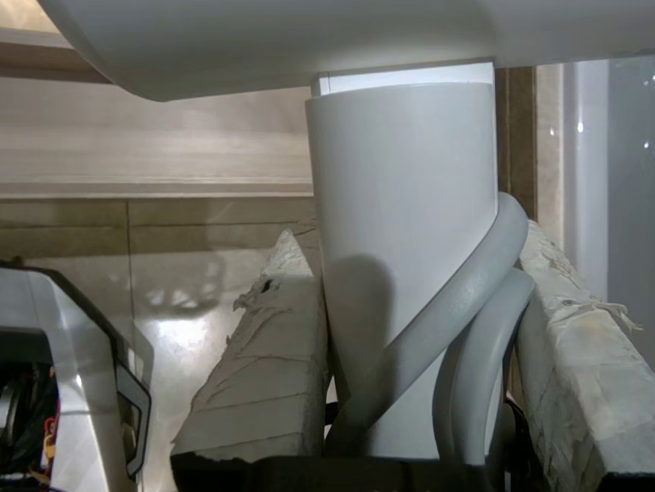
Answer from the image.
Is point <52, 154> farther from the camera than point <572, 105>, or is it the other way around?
Point <52, 154>
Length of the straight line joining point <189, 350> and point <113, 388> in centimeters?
20.9 centimetres
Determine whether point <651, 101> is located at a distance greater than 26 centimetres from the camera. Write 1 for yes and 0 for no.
1
